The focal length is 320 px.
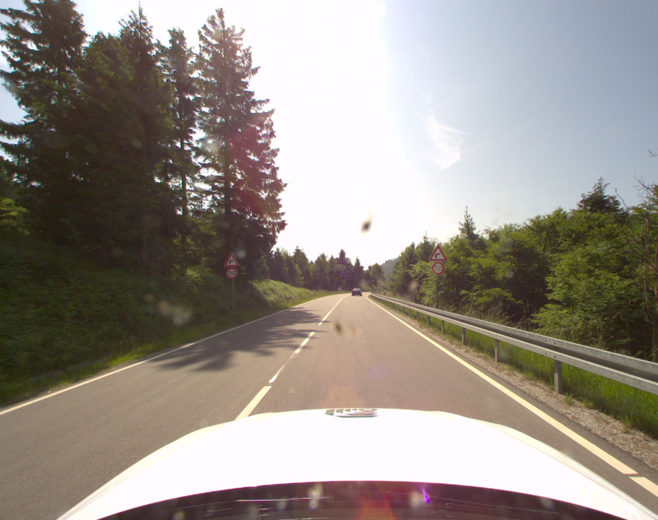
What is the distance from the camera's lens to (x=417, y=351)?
723 centimetres

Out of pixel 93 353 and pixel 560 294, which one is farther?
pixel 560 294

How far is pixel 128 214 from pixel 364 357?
14900 millimetres

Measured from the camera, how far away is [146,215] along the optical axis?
50.2ft

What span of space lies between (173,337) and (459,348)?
891 cm

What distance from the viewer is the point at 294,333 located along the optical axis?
10456 millimetres

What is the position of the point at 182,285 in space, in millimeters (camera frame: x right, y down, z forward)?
(-8152, 1485, 18382)

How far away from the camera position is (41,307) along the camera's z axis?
31.3ft

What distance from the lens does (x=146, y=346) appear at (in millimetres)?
9606

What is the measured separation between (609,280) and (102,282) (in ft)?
67.7

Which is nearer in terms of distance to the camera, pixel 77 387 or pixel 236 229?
pixel 77 387

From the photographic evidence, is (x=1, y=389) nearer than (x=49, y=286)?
Yes

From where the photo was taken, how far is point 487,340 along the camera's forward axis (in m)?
7.37

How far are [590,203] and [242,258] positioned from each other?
88.1ft

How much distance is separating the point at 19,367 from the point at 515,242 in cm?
2239

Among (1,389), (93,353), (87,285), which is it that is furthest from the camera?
(87,285)

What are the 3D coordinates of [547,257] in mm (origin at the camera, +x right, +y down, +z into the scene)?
(15997, -190, 22435)

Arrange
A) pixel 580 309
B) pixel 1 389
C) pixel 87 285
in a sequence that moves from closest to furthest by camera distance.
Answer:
pixel 1 389 → pixel 580 309 → pixel 87 285

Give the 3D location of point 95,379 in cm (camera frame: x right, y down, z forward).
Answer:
(-442, 225, 615)

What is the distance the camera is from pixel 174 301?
52.0ft

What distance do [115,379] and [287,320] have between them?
9316mm

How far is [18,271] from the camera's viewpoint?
11510 millimetres

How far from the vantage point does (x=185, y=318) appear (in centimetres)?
1205
